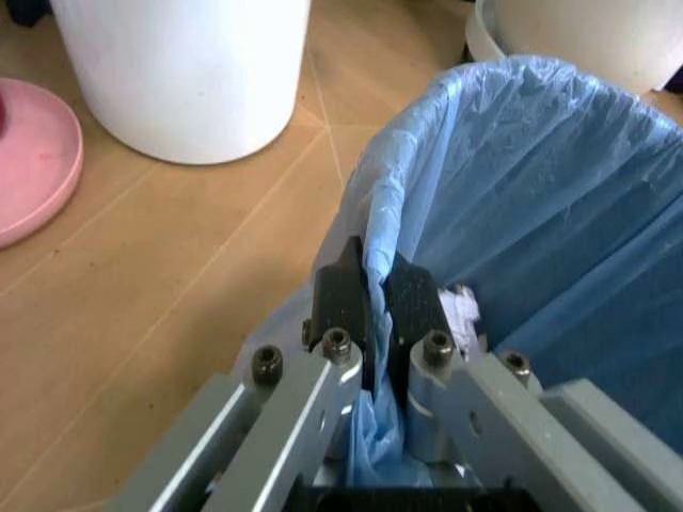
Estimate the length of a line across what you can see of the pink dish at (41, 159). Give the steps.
Real size ≈ 16.5 cm
Endpoints: (41, 89), (41, 226)
Size in the image = 226 − 89 = 137 px
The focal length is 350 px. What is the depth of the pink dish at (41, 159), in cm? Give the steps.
Depth = focal length × real size / size in the image = 350 × 16.5 / 137 = 42.2 cm
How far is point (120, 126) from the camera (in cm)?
47.5
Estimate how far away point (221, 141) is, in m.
0.498
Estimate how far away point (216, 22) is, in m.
0.391
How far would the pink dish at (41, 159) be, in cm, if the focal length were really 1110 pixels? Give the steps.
Depth = focal length × real size / size in the image = 1110 × 16.5 / 137 = 133.7 cm
